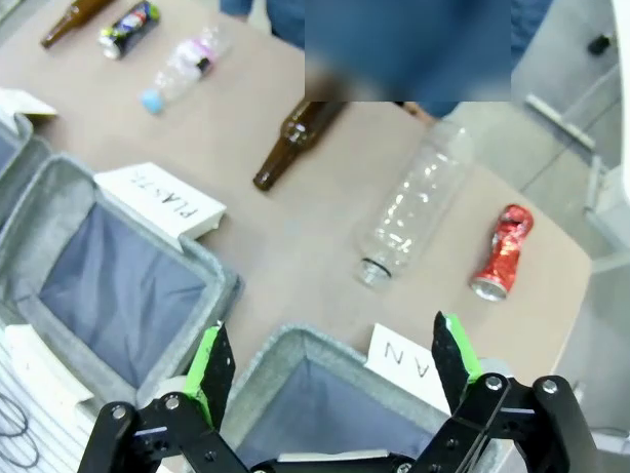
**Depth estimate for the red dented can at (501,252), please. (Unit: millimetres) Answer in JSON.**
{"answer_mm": 444}

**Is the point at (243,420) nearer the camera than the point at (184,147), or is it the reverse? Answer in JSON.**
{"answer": "point at (243,420)"}

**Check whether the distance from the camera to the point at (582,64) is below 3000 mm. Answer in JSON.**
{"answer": true}

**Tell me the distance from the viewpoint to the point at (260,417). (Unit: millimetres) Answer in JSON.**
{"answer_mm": 392}

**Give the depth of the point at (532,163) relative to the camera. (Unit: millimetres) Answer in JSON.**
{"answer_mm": 1666}

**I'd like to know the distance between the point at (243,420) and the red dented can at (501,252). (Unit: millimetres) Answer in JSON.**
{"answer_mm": 377}

